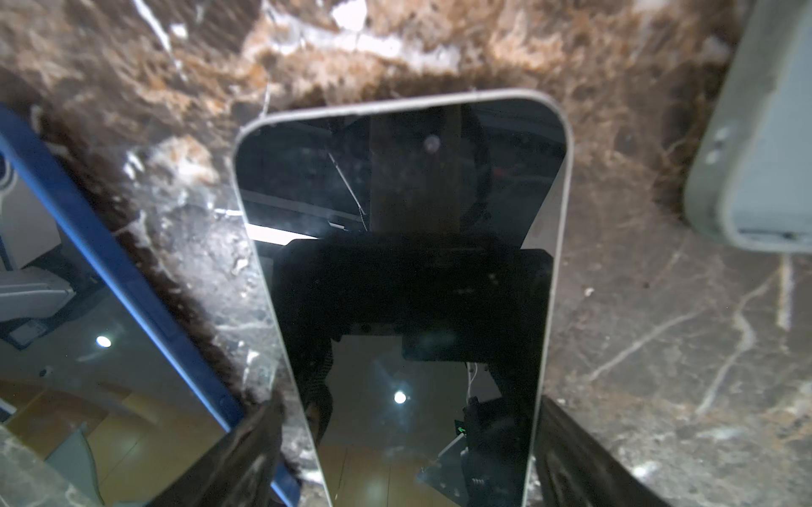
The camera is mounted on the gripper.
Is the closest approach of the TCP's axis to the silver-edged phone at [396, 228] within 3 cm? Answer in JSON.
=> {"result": false}
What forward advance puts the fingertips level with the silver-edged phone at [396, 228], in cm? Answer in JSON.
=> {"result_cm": 0.5}
